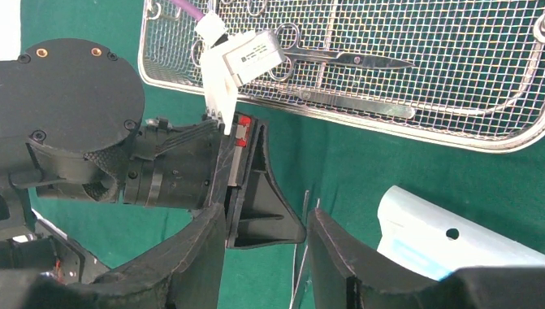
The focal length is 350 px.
Measured from the camera, the spot at (349, 276) is 7.2 centimetres away.
The depth of the spot at (321, 44) is 31.3 centimetres.
Of the two, the spot at (426, 216) and the spot at (526, 254), the farther is the spot at (426, 216).
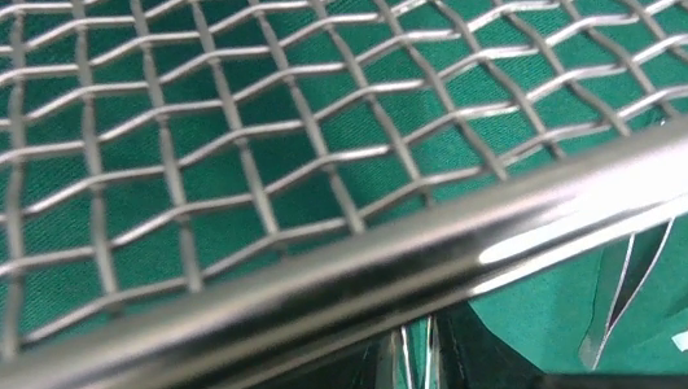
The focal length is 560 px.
Measured from the camera, the spot at (597, 320) is 20.2 centimetres away.
The depth of the spot at (621, 293) is 18.7 centimetres.
Of the two, the spot at (548, 341) and the spot at (648, 363), the farther is the spot at (648, 363).
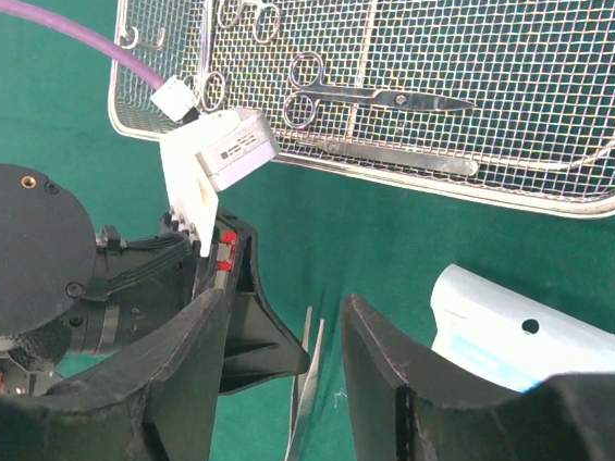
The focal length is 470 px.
Measured from the camera, the spot at (359, 365) is 10.2 centimetres away.
The depth of the spot at (128, 221) is 46.0 centimetres.
Of the two, the spot at (176, 265) and the spot at (180, 382), the farther is the spot at (176, 265).
